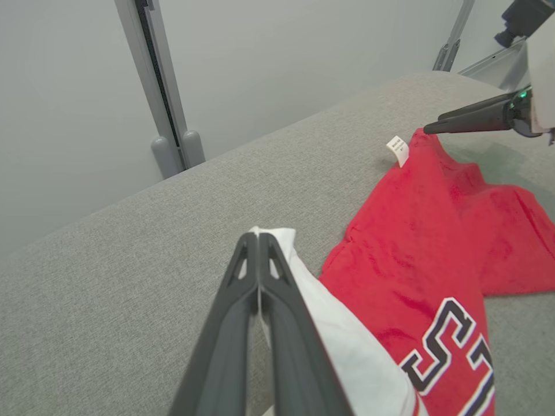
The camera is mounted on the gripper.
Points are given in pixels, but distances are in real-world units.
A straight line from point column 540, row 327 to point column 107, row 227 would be 401 mm long.
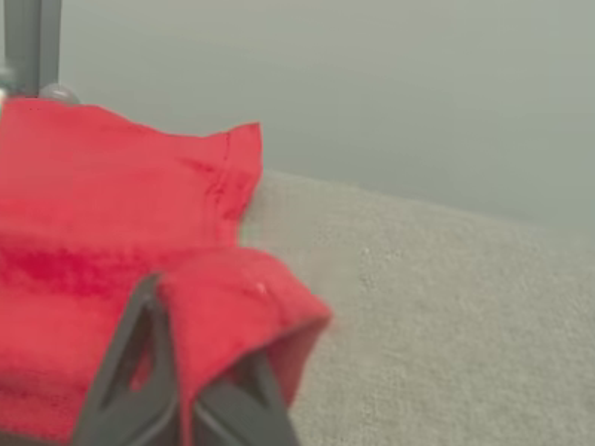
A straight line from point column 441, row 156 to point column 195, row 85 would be 214 mm long.
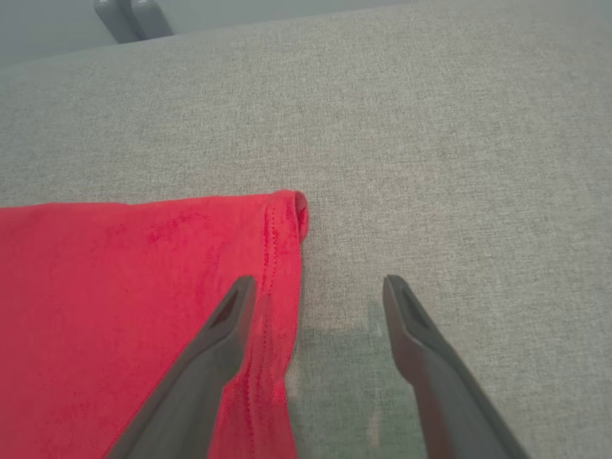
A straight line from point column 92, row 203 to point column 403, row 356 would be 173 mm long.
